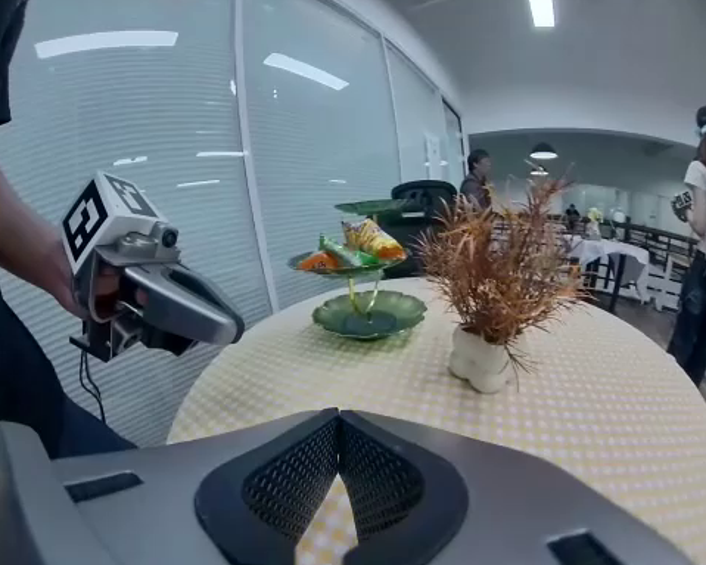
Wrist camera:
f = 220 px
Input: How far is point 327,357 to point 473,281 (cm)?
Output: 28.6 cm.
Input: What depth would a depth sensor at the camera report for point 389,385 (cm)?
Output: 31.2 cm.
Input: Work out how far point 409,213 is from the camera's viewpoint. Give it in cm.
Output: 85.9 cm.
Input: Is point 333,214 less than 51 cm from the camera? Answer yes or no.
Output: No.
